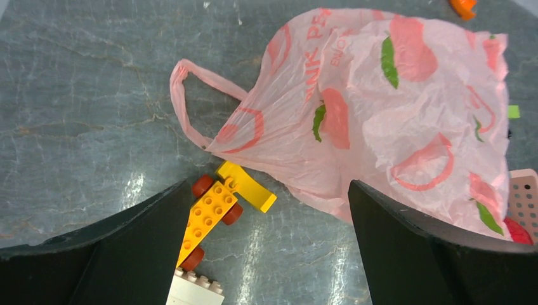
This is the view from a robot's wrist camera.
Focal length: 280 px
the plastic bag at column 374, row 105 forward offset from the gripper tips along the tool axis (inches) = 3.9
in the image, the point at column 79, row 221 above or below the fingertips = below
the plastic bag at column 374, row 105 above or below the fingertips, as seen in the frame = above
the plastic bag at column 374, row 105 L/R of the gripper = right
